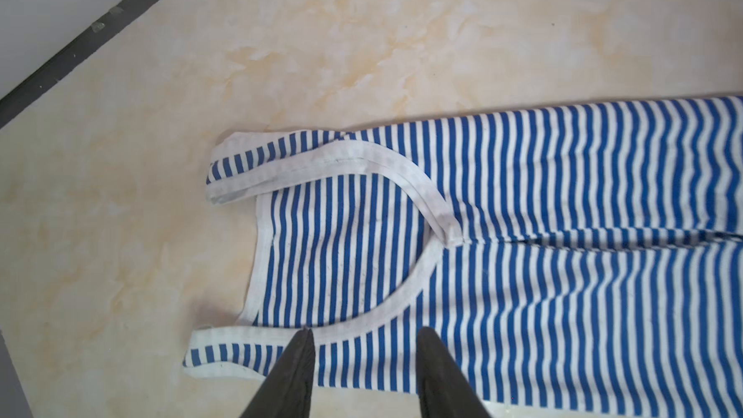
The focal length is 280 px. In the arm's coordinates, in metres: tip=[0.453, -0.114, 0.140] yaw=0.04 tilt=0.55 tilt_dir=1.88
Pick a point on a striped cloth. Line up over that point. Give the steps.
Striped cloth: at (556, 234)
Spot straight below the gripper: (385, 269)
Gap right in the image ≈ 0.123 m
Gap up in the image ≈ 0.027 m
Image right, in the arm's axes = (cos(yaw), sin(yaw)) = (cos(0.04), sin(0.04)) = (0.999, 0.040)
Image up, in the arm's axes = (-sin(yaw), cos(yaw)) = (-0.040, 0.999)
Move = gap right · image right + gap up · image up = 0.123 · (0.999, 0.040) + 0.027 · (-0.040, 0.999) = (0.122, 0.032) m
Target = tip + move = (0.453, -0.114) + (0.122, 0.032) = (0.575, -0.082) m
Distance to move = √(0.122² + 0.032²) = 0.126 m
Lined up before the move (within 0.02 m)? 0.126 ≥ 0.02, so no
